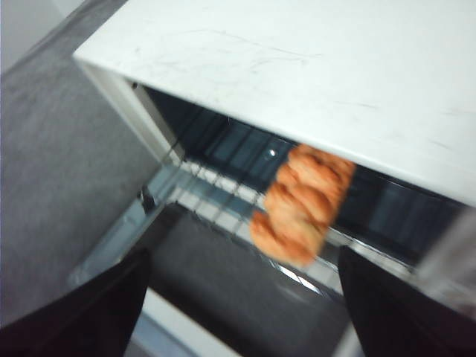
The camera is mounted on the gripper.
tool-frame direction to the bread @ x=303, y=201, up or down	down
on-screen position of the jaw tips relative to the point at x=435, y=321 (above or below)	above
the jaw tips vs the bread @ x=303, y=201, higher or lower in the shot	lower
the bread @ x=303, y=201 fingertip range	13.1 centimetres
